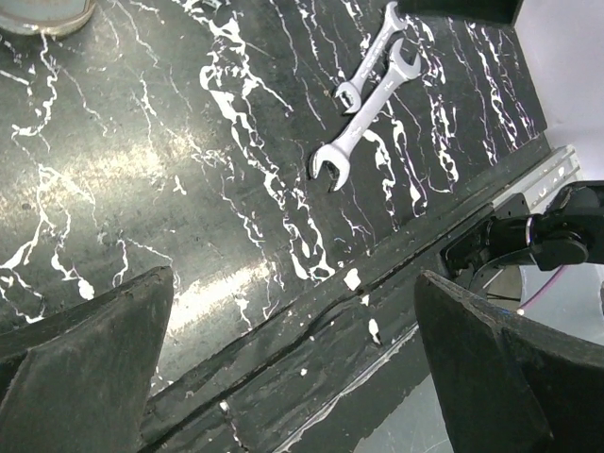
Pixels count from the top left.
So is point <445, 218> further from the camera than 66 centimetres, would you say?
No
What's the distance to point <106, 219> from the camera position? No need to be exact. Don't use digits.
Twenty-nine centimetres
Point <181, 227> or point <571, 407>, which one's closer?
Point <571, 407>
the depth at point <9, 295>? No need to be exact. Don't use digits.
Twenty-five centimetres
